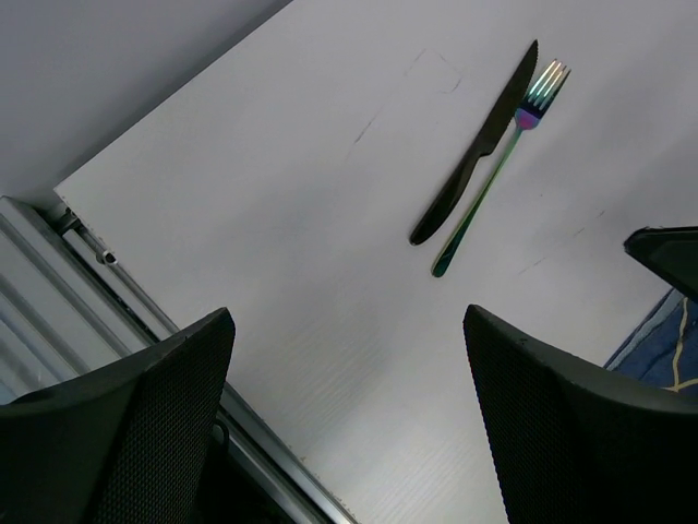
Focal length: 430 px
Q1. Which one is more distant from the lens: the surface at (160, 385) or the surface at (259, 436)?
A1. the surface at (259, 436)

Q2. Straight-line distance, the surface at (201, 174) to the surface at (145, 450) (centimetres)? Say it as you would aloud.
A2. twenty-nine centimetres

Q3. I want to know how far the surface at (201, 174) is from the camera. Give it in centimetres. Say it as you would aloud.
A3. thirty-four centimetres

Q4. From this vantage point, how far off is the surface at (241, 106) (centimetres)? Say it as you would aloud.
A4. thirty-five centimetres

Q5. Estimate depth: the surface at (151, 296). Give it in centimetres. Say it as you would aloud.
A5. thirty-three centimetres

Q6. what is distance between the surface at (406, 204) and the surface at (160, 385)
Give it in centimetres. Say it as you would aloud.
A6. twenty-eight centimetres

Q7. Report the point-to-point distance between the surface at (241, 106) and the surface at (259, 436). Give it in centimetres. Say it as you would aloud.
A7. twenty-six centimetres

